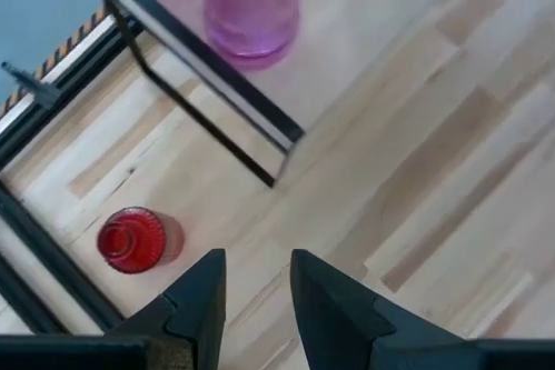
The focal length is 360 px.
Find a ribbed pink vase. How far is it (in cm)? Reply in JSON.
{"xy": [251, 26], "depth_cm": 21.2}
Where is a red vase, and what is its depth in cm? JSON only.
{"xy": [140, 238], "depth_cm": 29.3}
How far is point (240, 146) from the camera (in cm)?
40.1
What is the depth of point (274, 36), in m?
0.226
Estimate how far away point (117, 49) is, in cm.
41.6
